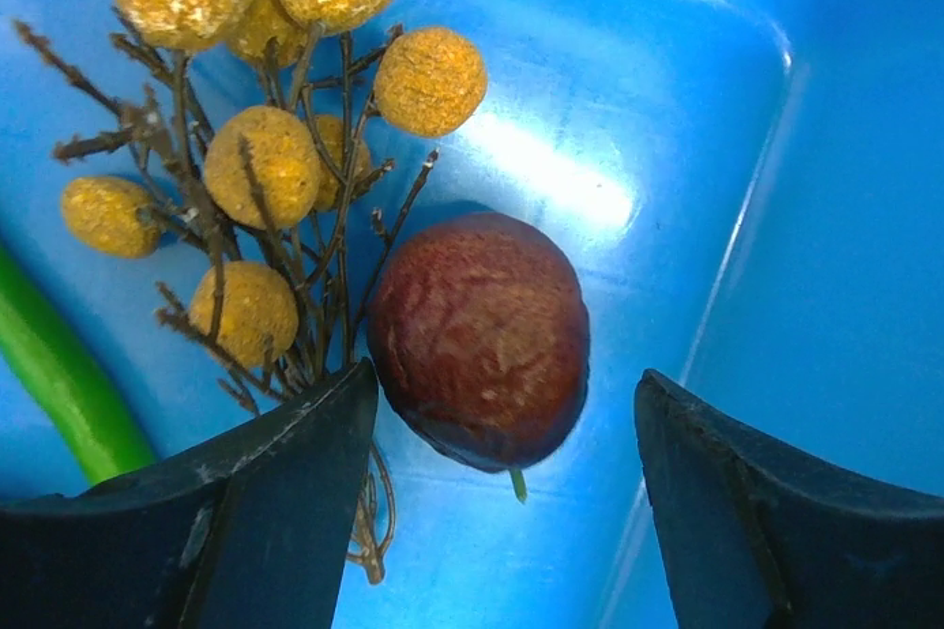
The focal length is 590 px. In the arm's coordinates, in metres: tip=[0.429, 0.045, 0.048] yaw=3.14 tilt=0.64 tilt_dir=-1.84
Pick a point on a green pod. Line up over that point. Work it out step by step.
Green pod: at (56, 369)
Where the gripper would land: (502, 382)
Offset right in the image ≈ -0.110 m
Offset up in the image ≈ 0.005 m
Image right, in the arm's axes = (cos(yaw), sin(yaw)) = (cos(3.14), sin(3.14)) = (-1.000, 0.002)
Image up, in the arm's axes = (-sin(yaw), cos(yaw)) = (-0.002, -1.000)
Move = offset right · image right + offset up · image up = -0.110 · (-1.000, 0.002) + 0.005 · (-0.002, -1.000) = (0.110, -0.005) m
New position = tip + move = (0.429, 0.045) + (0.110, -0.005) = (0.539, 0.040) m
Distance to move = √(0.110² + (-0.005)²) = 0.110 m
Already lined up (within 0.02 m)? 0.110 ≥ 0.02, so no
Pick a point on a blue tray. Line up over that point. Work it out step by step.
Blue tray: at (790, 146)
Where the gripper would land: (502, 382)
Offset right in the image ≈ 0.089 m
Offset up in the image ≈ 0.058 m
Image right, in the arm's axes = (cos(yaw), sin(yaw)) = (cos(3.14), sin(3.14)) = (-1.000, 0.002)
Image up, in the arm's axes = (-sin(yaw), cos(yaw)) = (-0.002, -1.000)
Move = offset right · image right + offset up · image up = 0.089 · (-1.000, 0.002) + 0.058 · (-0.002, -1.000) = (-0.089, -0.058) m
New position = tip + move = (0.429, 0.045) + (-0.089, -0.058) = (0.340, -0.013) m
Distance to move = √((-0.089)² + (-0.058)²) = 0.106 m
Already lined up (within 0.02 m)? 0.106 ≥ 0.02, so no
